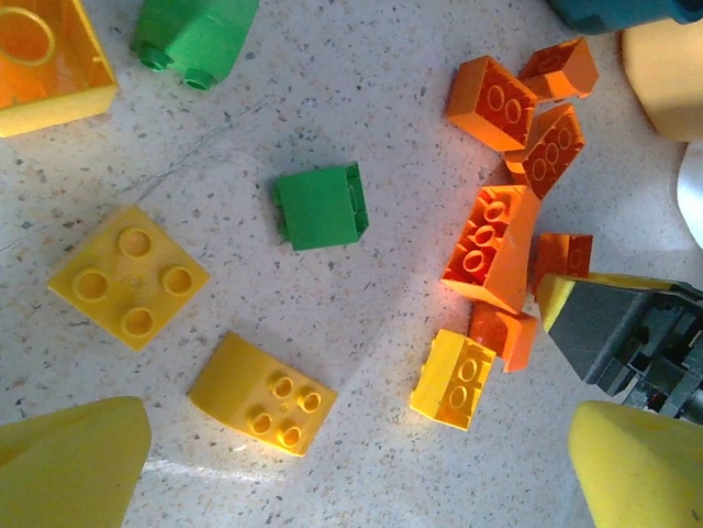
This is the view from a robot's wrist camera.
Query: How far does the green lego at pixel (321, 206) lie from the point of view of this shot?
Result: 17.2 centimetres.
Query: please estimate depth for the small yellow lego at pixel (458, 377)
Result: 23.5 centimetres.
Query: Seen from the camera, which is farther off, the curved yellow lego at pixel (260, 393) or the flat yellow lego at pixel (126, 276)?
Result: The curved yellow lego.
